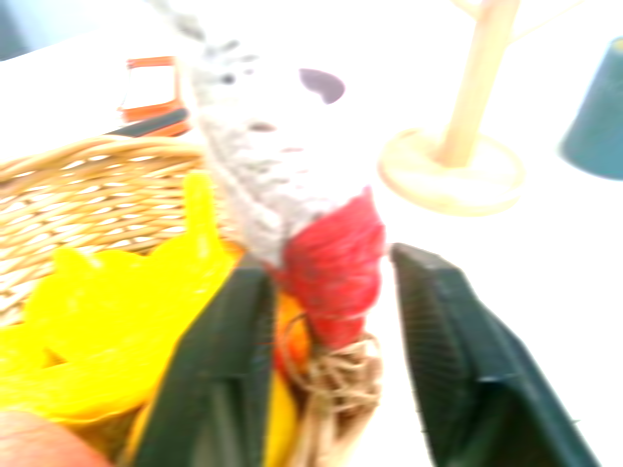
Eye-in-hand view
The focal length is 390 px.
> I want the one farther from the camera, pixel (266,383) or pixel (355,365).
pixel (355,365)
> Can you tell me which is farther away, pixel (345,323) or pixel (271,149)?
pixel (345,323)
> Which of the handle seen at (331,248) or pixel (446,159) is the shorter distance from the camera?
the handle seen at (331,248)
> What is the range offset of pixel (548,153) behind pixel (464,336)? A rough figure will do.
roughly 33 centimetres
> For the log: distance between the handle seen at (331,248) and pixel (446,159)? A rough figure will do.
roughly 32 centimetres
